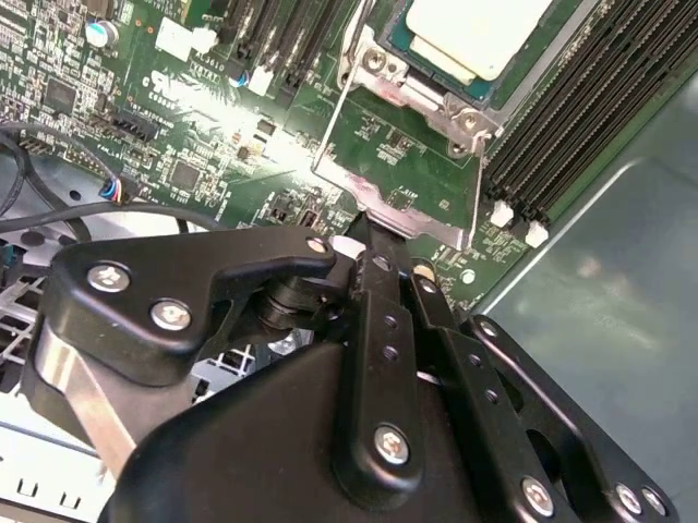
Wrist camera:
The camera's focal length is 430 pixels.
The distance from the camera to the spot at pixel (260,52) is 164 mm.
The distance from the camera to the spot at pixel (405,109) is 181 mm.
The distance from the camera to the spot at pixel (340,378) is 78 mm.
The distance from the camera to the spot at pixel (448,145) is 188 mm.
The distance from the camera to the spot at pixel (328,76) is 175 mm.
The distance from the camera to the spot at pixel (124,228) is 230 mm.
